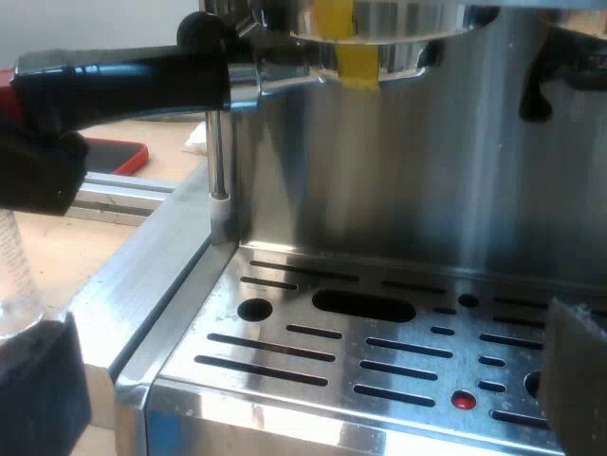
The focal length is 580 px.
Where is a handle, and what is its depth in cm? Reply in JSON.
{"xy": [68, 90], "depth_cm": 19.8}
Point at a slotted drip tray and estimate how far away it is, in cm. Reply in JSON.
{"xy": [424, 353], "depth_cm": 28.1}
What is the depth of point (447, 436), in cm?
24.2
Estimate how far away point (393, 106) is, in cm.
29.3
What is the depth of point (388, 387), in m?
0.264
